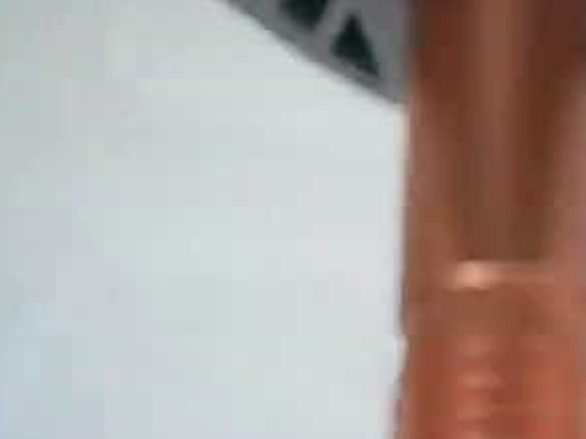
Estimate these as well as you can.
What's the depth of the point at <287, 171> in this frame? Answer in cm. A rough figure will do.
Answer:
roughly 19 cm
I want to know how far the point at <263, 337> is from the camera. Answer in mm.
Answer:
roughly 203 mm
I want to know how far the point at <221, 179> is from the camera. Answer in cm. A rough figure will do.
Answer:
roughly 19 cm
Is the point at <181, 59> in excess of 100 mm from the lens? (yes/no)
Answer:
yes
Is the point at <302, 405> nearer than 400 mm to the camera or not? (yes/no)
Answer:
yes
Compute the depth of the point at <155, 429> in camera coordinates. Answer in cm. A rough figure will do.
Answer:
roughly 21 cm
